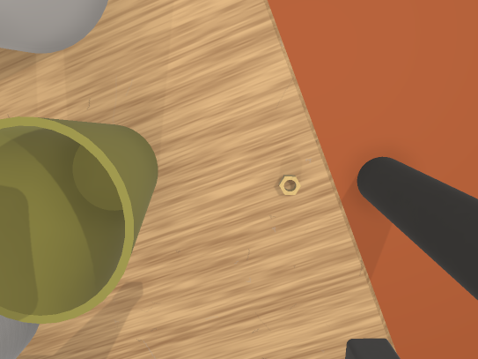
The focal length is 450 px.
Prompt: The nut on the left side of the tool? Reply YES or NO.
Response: NO

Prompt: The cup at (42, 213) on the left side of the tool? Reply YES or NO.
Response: YES

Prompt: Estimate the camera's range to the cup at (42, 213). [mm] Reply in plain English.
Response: 211 millimeters or so.

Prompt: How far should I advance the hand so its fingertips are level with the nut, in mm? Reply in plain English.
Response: Still 146 millimeters.

